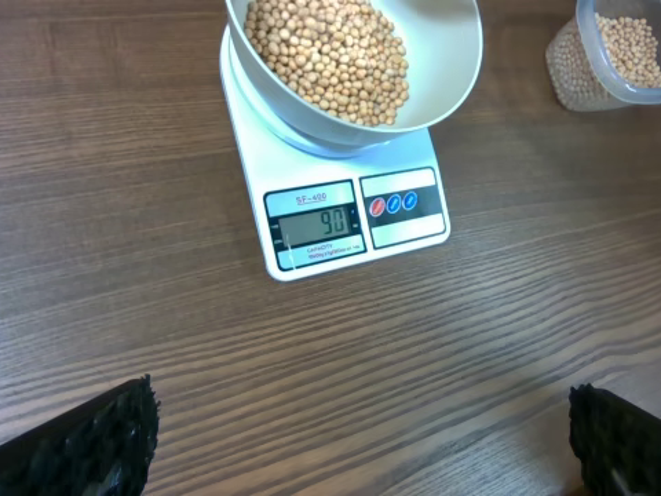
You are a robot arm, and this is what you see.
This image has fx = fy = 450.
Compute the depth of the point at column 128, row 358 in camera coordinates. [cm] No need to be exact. 29 centimeters.
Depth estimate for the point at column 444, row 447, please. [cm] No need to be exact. 34 centimeters.
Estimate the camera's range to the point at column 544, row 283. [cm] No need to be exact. 40 centimeters.
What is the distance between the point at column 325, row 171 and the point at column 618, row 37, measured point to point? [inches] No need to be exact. 14 inches.
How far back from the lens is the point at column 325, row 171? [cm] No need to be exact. 32 centimeters.
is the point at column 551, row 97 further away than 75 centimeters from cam No.
